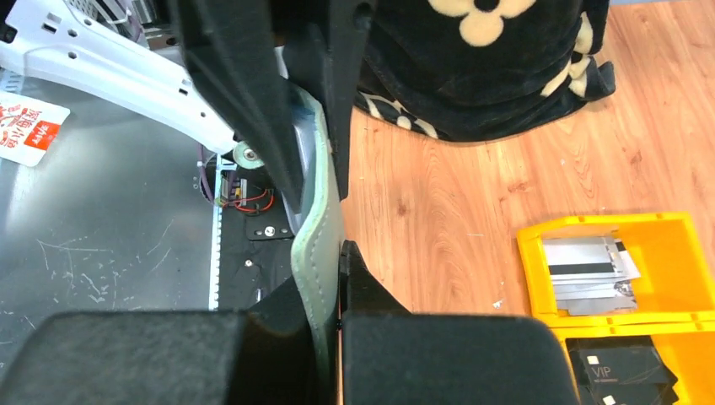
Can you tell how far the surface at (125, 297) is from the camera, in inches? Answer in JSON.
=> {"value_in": 18.8}
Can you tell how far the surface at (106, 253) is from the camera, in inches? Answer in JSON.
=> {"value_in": 19.7}
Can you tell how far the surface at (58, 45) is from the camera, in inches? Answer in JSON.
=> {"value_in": 11.2}
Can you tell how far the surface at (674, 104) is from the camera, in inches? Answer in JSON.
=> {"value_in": 21.6}
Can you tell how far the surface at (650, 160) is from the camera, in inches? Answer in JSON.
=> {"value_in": 20.4}
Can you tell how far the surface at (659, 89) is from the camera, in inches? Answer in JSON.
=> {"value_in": 21.9}
